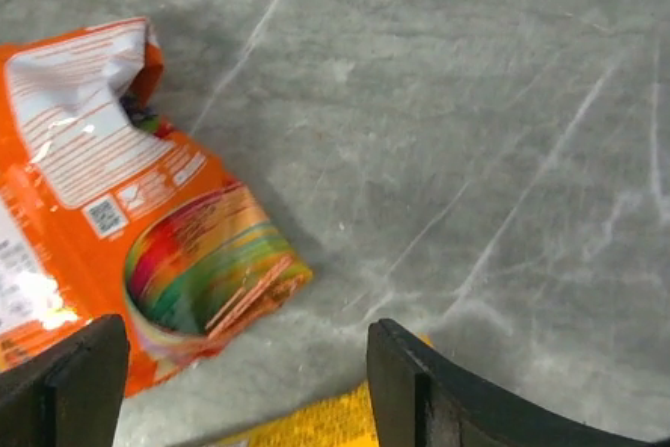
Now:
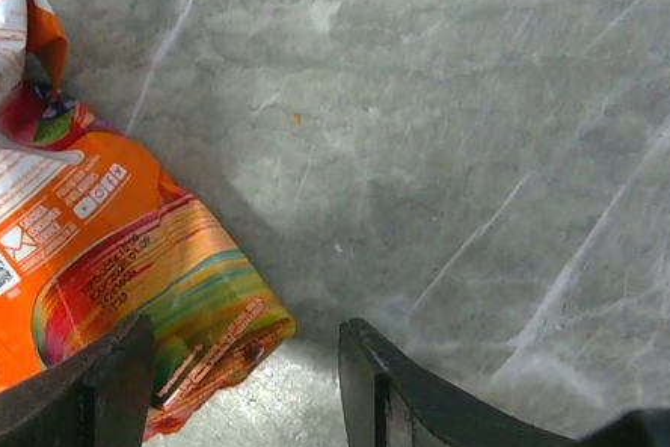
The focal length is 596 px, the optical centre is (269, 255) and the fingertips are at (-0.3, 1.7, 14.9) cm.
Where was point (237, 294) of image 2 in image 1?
[272, 252]
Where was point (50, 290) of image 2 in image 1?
[148, 234]
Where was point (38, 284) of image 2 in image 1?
[140, 228]
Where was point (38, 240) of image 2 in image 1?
[147, 196]
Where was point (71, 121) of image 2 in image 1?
[158, 123]
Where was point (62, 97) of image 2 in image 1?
[145, 107]
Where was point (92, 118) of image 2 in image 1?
[172, 123]
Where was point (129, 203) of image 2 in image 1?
[206, 179]
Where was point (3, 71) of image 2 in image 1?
[128, 81]
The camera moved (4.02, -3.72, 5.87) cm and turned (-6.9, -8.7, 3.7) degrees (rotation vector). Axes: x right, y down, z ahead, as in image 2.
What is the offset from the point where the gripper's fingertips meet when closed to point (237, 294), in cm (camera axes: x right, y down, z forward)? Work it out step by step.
Match in image 1: (272, 252)
Lens distortion: small
Without the rotation = (272, 252) rotated by (6.9, 8.7, -3.7) degrees = (361, 176)
Parallax in x = 361 - 237 = 124 px
Pixels from centre = 361 - 269 = 92 px
Depth = (focal length · move right - pixels from centre · move ahead) / parallax = (596 · 4.02 - 92 · 5.87) / 124 = (2395.92 - 540.04) / 124 = 1855.88 / 124 = 15.0 cm
Right of the camera = (x - centre x) · depth / focal length = (237 - 269) · 15.0 / 596 = -0.8 cm
Down from the camera = (y - centre y) · depth / focal length = (294 - 255) · 15.0 / 596 = 1.0 cm
Offset = (right, down, depth) - fingertips = (-0.8, 1.0, 15.0) - (-0.3, 1.7, 14.9) = (-0.5, -0.7, 0.1) cm
Is that point where the fingertips would close? maybe
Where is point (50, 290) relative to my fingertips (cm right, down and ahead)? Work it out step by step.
Match in image 1: (148, 234)
Lens distortion: small
Without the rotation = (148, 234) rotated by (6.9, 8.7, -3.7) degrees = (236, 167)
Parallax in x = 236 - 50 = 186 px
Pixels from centre = 236 - 269 = -33 px
Depth = (focal length · move right - pixels from centre · move ahead) / parallax = (596 · 4.02 - (-33) · 5.87) / 186 = (2395.92 - (-193.71)) / 186 = 2589.63 / 186 = 13.9 cm
Right of the camera = (x - centre x) · depth / focal length = (50 - 269) · 13.9 / 596 = -5.1 cm
Down from the camera = (y - centre y) · depth / focal length = (290 - 255) · 13.9 / 596 = 0.8 cm
Offset = (right, down, depth) - fingertips = (-5.1, 0.8, 13.9) - (-0.3, 1.7, 14.9) = (-4.8, -0.9, -1.0) cm
Is that point where the fingertips would close? maybe
